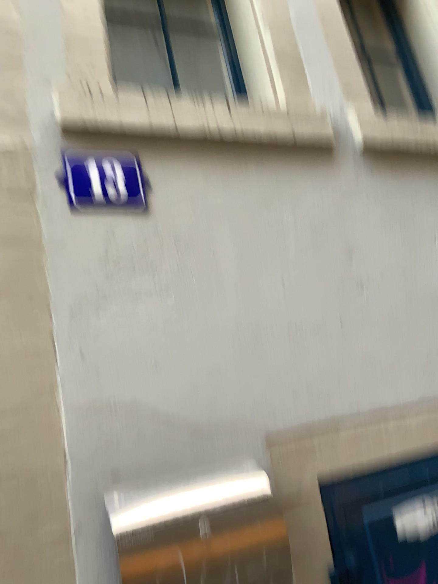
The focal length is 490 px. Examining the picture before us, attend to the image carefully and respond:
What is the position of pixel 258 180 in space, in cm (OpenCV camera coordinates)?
(12, -33, 149)

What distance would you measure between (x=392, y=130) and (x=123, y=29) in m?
1.03

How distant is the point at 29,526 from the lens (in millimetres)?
1003

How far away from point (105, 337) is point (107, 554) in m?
0.47

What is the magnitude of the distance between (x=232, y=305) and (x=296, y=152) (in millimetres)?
585

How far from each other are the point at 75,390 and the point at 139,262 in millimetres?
357

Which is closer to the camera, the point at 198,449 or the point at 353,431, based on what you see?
the point at 198,449

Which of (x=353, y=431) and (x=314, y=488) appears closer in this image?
(x=314, y=488)

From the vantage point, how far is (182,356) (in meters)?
1.23

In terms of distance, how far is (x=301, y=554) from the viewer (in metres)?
1.20

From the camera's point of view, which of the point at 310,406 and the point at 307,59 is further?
the point at 307,59

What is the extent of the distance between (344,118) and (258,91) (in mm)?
317

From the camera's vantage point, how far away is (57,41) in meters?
1.38

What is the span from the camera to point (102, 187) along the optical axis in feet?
4.20

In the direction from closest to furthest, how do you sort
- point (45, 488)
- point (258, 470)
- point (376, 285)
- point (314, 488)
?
point (45, 488), point (258, 470), point (314, 488), point (376, 285)

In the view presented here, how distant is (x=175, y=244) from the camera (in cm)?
132

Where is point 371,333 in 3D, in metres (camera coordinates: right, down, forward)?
(0.46, 0.13, 1.48)

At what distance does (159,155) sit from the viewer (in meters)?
1.38

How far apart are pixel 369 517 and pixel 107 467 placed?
0.71 metres

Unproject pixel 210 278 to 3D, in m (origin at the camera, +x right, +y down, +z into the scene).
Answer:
(-0.03, -0.03, 1.33)

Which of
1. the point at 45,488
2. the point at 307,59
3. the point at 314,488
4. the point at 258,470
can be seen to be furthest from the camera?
the point at 307,59

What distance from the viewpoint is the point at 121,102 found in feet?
4.54

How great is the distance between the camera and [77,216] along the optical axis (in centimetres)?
124
